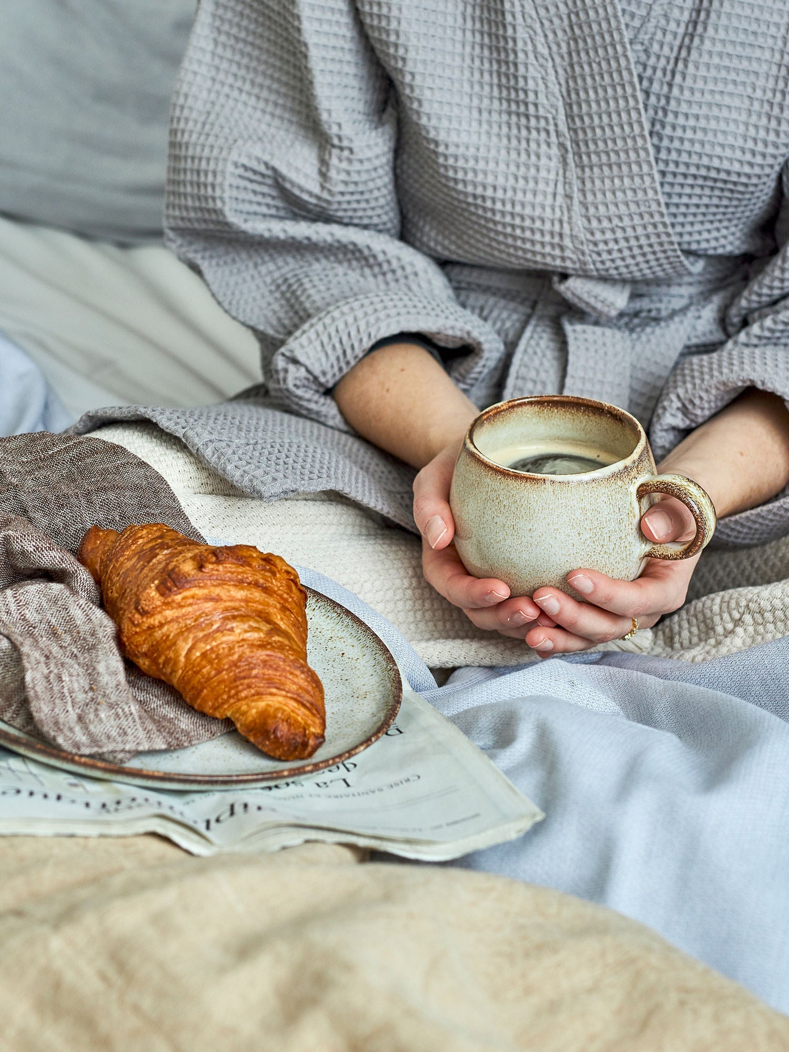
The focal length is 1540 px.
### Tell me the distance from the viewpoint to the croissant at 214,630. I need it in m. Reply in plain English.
It's about 0.698 m away.

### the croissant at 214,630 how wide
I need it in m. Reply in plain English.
About 0.076 m.

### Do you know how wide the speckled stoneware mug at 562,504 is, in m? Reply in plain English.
Around 0.095 m, I'd say.

